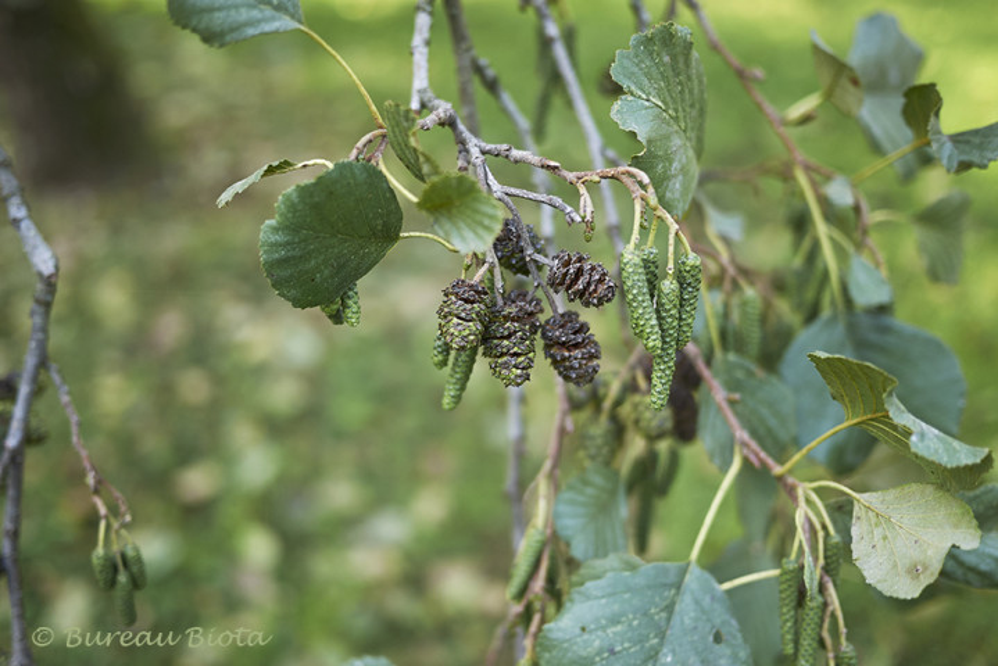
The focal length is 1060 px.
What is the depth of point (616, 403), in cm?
29.8
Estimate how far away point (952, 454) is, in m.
0.209
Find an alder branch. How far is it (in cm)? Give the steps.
Position in the image: (85, 454)
Edges: (47, 364), (121, 525)
Apparent size = sqrt((121 - 47)^2 + (525 - 364)^2) = 177 px
Actual size: about 4.6 cm
Distance from the camera = focal length * actual size / apparent size = 1060 * 4.6 / 177 = 27.5 cm
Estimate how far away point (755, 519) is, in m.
0.293
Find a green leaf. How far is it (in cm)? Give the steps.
Position in the image: (664, 110)
Edges: (654, 28), (678, 215)
Apparent size = sqrt((678 - 654)^2 + (215 - 28)^2) = 189 px
Actual size: about 4.0 cm
Distance from the camera = focal length * actual size / apparent size = 1060 * 4.0 / 189 = 22.4 cm
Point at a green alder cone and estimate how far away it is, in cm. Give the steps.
Position in the image: (639, 301)
Edges: (625, 247), (654, 355)
Apparent size = sqrt((654 - 625)^2 + (355 - 247)^2) = 112 px
Actual size: about 2.2 cm
Distance from the camera = focal length * actual size / apparent size = 1060 * 2.2 / 112 = 20.8 cm
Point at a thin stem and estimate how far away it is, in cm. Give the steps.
Position in the image: (821, 233)
Edges: (798, 164), (844, 308)
Apparent size = sqrt((844 - 798)^2 + (308 - 164)^2) = 151 px
Actual size: about 4.3 cm
Distance from the camera = focal length * actual size / apparent size = 1060 * 4.3 / 151 = 30.2 cm
